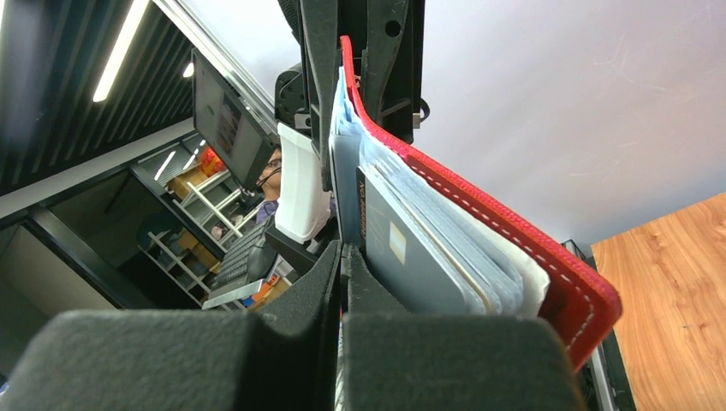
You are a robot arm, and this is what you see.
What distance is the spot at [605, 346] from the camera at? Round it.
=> 19 inches
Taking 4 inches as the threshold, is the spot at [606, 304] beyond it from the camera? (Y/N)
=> N
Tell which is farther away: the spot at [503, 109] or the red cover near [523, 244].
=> the spot at [503, 109]
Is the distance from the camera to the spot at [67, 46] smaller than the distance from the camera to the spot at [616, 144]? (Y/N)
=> N
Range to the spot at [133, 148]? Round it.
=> 164 inches
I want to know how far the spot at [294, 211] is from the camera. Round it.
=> 18 inches
